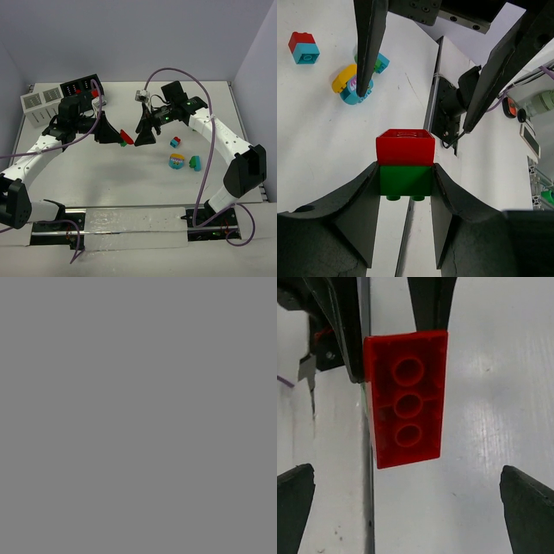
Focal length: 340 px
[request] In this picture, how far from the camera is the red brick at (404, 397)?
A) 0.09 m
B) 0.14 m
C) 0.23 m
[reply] B) 0.14 m
